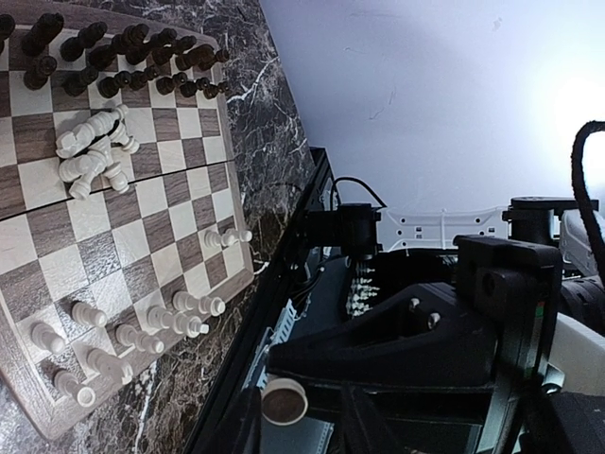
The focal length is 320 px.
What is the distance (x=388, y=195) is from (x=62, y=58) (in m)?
0.687

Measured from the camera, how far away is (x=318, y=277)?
1.979 ft

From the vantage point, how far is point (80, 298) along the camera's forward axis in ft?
0.594

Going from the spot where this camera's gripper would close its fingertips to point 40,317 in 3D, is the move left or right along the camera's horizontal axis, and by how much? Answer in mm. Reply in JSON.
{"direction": "left", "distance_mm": 158}

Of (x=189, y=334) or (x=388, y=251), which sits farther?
(x=388, y=251)

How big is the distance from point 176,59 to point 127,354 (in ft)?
0.849

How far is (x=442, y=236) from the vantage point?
0.423 metres

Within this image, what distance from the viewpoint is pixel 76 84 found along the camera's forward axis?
0.165 m

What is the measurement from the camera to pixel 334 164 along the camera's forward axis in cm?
72.0

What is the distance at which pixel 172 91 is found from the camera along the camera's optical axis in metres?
0.251

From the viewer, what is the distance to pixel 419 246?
445 mm

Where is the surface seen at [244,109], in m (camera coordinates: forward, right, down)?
(0.414, -0.067, -0.160)

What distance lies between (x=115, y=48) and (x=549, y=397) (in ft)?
0.973

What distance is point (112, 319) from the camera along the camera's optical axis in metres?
0.204

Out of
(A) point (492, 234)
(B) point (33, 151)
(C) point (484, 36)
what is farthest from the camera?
(C) point (484, 36)

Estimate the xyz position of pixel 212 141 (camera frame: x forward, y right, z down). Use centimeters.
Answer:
(31.4, -8.3, -8.8)

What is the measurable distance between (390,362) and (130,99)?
24.8cm

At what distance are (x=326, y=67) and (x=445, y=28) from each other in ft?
0.782

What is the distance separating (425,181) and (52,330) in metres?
0.704

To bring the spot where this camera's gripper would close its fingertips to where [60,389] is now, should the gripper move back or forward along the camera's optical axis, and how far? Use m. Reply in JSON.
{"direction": "forward", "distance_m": 0.058}

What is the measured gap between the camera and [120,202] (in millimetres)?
215

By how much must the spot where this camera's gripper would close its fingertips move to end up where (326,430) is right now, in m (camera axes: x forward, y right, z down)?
(0.588, 0.076, 0.436)

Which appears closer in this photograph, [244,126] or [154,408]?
[154,408]

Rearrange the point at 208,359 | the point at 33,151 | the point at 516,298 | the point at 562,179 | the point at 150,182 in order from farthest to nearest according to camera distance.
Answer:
1. the point at 562,179
2. the point at 208,359
3. the point at 150,182
4. the point at 33,151
5. the point at 516,298

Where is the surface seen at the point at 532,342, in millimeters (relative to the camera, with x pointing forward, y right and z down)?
(86, 82, 39)

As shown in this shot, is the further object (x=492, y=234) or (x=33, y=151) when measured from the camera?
(x=492, y=234)

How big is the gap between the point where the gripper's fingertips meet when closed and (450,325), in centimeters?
5.6
